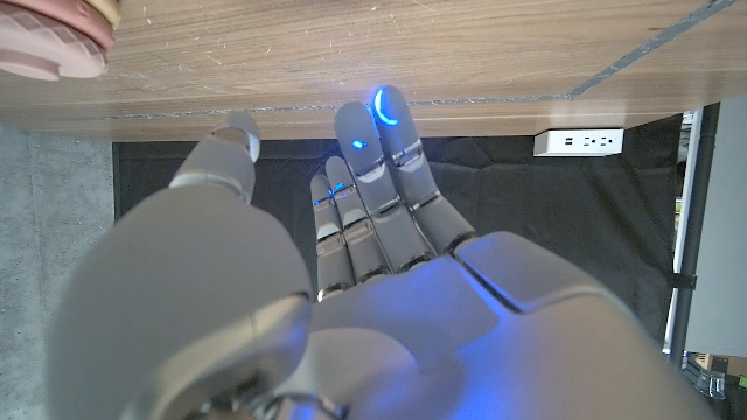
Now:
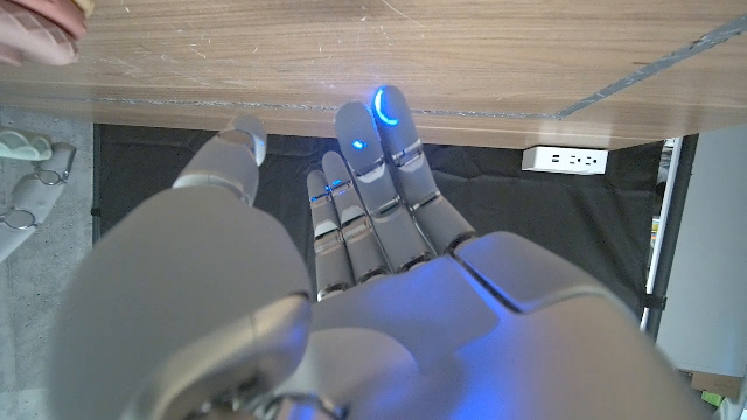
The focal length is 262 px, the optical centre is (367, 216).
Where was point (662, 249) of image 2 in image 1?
[688, 226]
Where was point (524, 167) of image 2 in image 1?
[536, 153]
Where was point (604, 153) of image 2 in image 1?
[619, 132]
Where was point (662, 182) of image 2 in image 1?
[682, 161]
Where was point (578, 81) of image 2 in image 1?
[591, 54]
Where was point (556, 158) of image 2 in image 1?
[569, 141]
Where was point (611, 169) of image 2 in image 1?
[628, 148]
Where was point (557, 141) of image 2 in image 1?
[569, 123]
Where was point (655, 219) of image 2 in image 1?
[678, 197]
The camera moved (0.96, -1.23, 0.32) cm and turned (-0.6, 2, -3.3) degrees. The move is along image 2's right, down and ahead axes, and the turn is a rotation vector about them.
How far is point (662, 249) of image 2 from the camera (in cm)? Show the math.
Match in image 1: (688, 226)
Lens distortion: small
Without the rotation = (688, 226) rotated by (0.6, -2, 3.3) degrees = (665, 240)
Shift in y = 240 - 249 = -9 px, too small to triangulate
Estimated depth ≈ 52.5 cm
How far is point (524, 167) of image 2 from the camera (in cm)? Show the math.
Match in image 1: (536, 153)
Lens distortion: small
Without the rotation = (536, 153) rotated by (0.6, -2, 3.3) degrees = (527, 161)
Shift in y = 161 - 167 = -6 px, too small to triangulate
Estimated depth ≈ 60.8 cm
